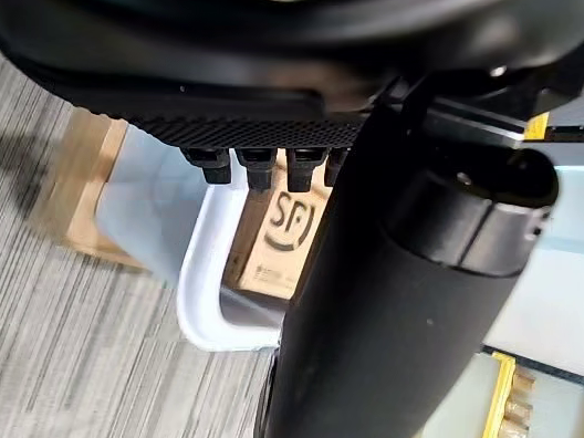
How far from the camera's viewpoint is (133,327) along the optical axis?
71.6cm

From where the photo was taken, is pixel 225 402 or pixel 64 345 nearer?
pixel 64 345

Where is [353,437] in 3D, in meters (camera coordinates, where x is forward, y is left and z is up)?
(0.080, -0.014, -0.051)

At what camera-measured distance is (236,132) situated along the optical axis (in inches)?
3.51

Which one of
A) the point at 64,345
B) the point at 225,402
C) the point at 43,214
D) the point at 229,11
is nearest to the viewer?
the point at 229,11

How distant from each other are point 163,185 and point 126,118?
340mm

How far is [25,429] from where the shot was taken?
1.938 ft

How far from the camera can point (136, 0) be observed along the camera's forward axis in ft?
0.14

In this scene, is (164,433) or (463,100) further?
(164,433)

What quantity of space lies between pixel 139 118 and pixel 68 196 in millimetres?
525

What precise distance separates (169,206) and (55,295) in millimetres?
394

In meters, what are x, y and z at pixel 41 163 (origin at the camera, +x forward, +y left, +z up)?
(0.538, 0.412, 0.092)

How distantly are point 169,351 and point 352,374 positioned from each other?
84.1 centimetres

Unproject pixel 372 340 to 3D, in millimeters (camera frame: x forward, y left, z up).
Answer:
(66, -16, -24)

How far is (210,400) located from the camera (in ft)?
3.04

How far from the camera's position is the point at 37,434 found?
0.60m

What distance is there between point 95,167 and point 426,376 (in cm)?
52.4

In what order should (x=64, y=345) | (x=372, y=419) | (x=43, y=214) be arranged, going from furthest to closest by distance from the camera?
(x=64, y=345)
(x=43, y=214)
(x=372, y=419)

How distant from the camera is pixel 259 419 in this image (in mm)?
104

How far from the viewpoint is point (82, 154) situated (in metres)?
0.51

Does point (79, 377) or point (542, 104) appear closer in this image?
point (542, 104)

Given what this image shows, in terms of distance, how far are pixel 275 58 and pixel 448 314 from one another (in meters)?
0.05

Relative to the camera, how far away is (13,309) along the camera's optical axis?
21.51 inches
